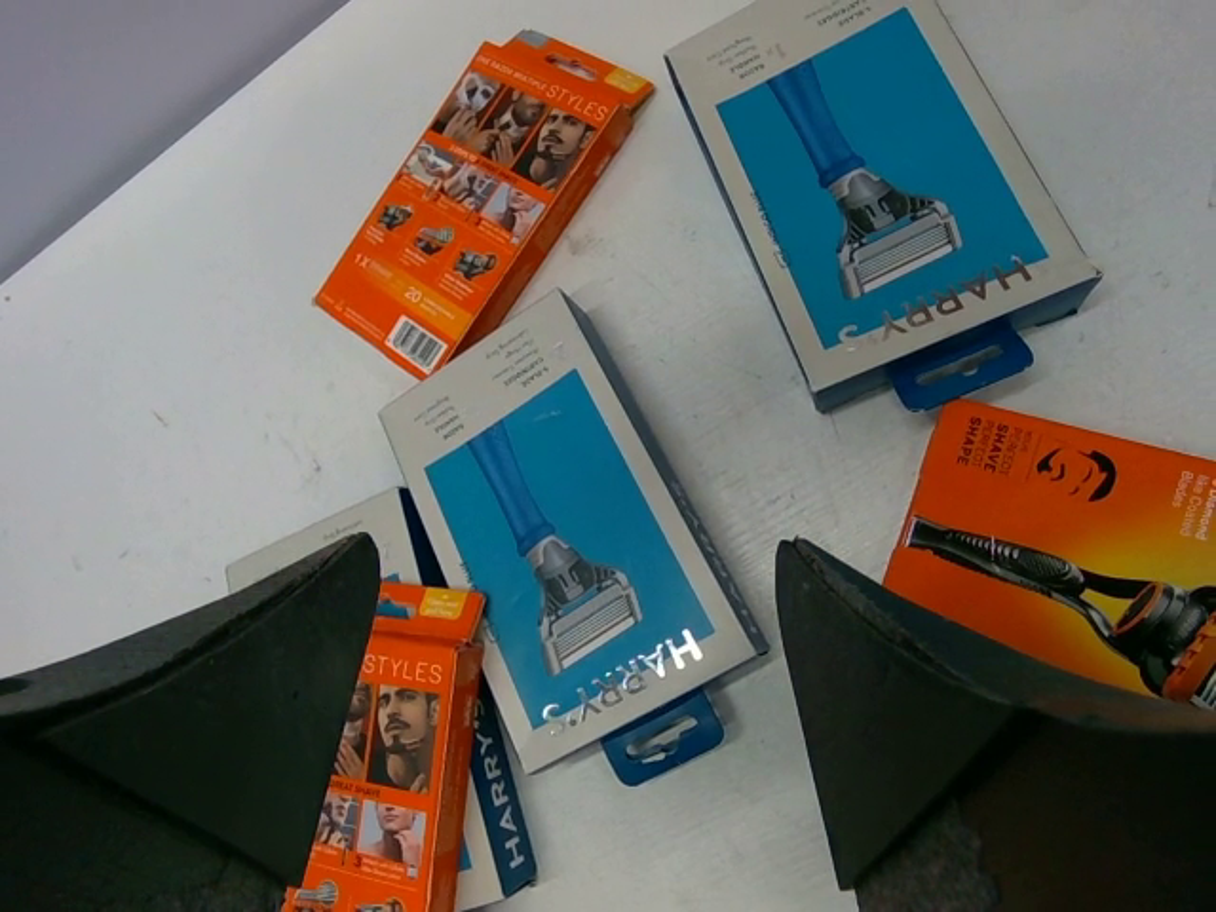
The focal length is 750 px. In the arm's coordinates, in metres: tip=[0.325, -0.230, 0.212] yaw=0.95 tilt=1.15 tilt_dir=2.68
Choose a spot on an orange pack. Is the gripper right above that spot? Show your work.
Orange pack: at (386, 846)
Going straight down, the gripper lands at: (728, 598)
Offset right in the picture ≈ -0.137 m
Offset up in the picture ≈ -0.099 m
Picture right, in the arm's axes = (cos(yaw), sin(yaw)) = (cos(0.95), sin(0.95)) = (0.582, 0.813)
Picture up, in the arm's axes = (-sin(yaw), cos(yaw)) = (-0.813, 0.582)
Move = offset right × picture right + offset up × picture up = -0.137 × (0.582, 0.813) + (-0.099) × (-0.813, 0.582) = (0.001, -0.169) m
Target = tip + move = (0.325, -0.230) + (0.001, -0.169) = (0.326, -0.399) m
Length of the move = √(0.001² + (-0.169)²) = 0.169 m
Lined up (within 0.02 m)? 0.169 ≥ 0.02, so no
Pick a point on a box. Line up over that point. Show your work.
Box: at (901, 227)
Going straight down, the gripper lands at: (728, 598)
Offset right in the picture ≈ 0.076 m
Offset up in the picture ≈ 0.149 m
Picture right, in the arm's axes = (cos(yaw), sin(yaw)) = (cos(0.95), sin(0.95)) = (0.582, 0.813)
Picture up, in the arm's axes = (-sin(yaw), cos(yaw)) = (-0.813, 0.582)
Move = offset right × picture right + offset up × picture up = 0.076 × (0.582, 0.813) + 0.149 × (-0.813, 0.582) = (-0.077, 0.149) m
Target = tip + move = (0.325, -0.230) + (-0.077, 0.149) = (0.248, -0.081) m
Length of the move = √((-0.077)² + 0.149²) = 0.168 m
Lined up already (within 0.02 m)? 0.168 ≥ 0.02, so no
